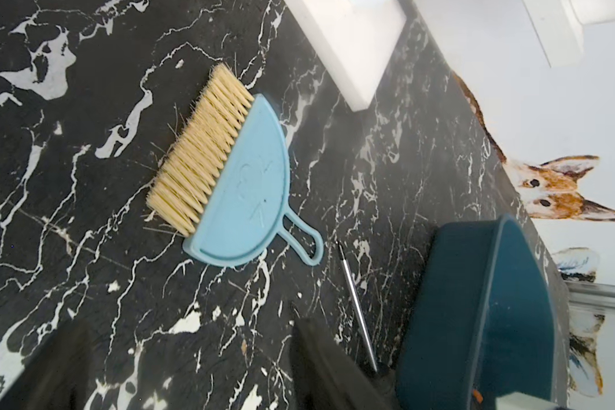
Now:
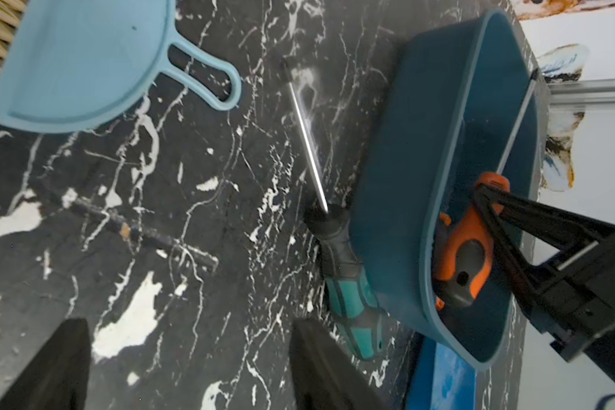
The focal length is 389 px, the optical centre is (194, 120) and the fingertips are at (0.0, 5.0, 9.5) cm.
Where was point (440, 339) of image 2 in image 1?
out of view
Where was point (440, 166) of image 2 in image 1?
[472, 342]
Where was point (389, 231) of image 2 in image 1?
[431, 392]
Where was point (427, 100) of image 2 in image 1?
[458, 283]
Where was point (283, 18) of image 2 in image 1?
[350, 200]
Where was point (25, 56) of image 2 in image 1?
[211, 214]
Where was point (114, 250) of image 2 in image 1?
[236, 360]
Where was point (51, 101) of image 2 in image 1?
[218, 244]
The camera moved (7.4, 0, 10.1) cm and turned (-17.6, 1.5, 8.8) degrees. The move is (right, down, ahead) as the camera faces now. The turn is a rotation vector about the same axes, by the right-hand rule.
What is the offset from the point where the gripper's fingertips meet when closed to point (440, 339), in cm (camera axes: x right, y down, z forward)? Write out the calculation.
In image 1: out of view, so can't triangulate
Estimated depth ≈ 25.1 cm
Right of the camera ≈ 16.0 cm
Down from the camera ≈ 13.3 cm
From the fingertips = (right, down, depth) − fingertips = (16.0, 13.3, 25.1) − (0.0, 5.0, 9.5) = (16.0, 8.3, 15.6) cm
Between the fingers? no
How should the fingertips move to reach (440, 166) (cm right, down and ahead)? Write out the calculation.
In image 1: (472, 342)
Lens distortion: small, but non-square pixels can throw off triangulation
Estimated depth ≈ 25.0 cm
Right of the camera ≈ 15.9 cm
Down from the camera ≈ 2.8 cm
From the fingertips = (right, down, depth) − fingertips = (15.9, 2.8, 25.0) − (0.0, 5.0, 9.5) = (15.9, -2.2, 15.5) cm
Between the fingers? no
